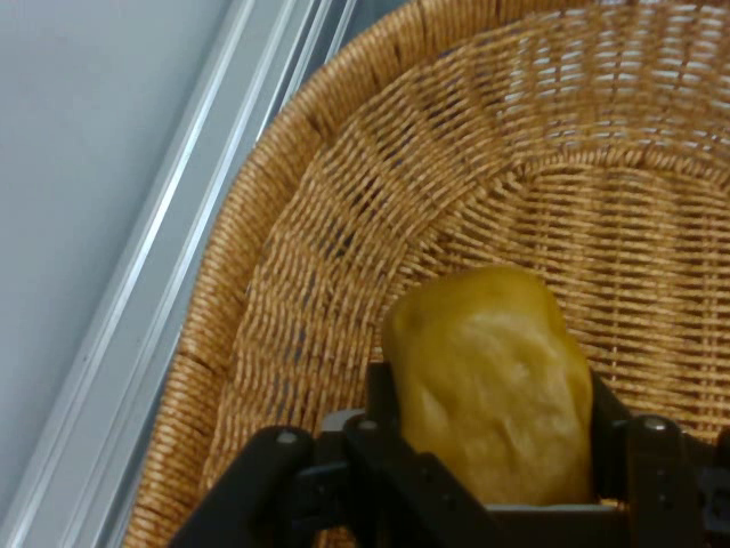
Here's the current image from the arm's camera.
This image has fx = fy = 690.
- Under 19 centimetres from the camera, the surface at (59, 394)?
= no
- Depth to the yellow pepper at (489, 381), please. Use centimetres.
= 14.9
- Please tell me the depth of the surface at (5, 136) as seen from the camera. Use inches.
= 12.6
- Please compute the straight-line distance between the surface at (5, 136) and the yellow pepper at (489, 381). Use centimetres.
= 27.1
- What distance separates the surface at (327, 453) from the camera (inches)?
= 5.2
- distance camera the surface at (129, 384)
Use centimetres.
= 35.4
